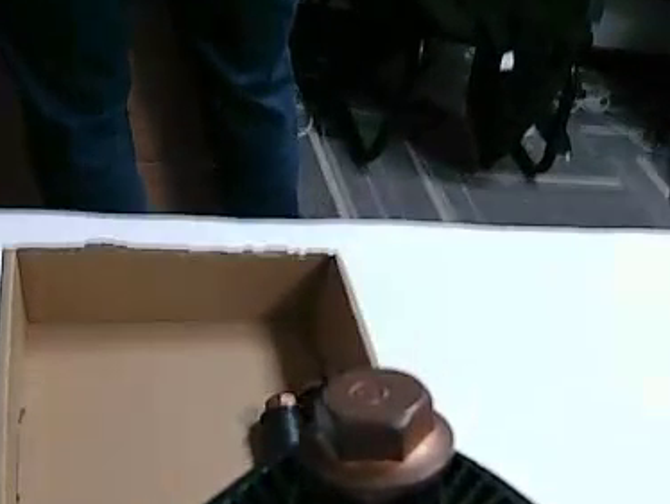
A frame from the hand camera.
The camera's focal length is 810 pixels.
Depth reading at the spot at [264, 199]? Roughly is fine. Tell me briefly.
Roughly 1.4 m.
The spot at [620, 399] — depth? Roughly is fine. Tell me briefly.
Somewhere near 0.5 m.
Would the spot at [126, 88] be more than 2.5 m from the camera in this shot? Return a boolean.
False
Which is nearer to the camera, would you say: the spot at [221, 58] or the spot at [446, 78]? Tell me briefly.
That's the spot at [221, 58].
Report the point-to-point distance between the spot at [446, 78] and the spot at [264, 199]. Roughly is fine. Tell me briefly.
About 0.9 m apart.
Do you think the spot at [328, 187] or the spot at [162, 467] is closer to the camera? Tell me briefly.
the spot at [162, 467]
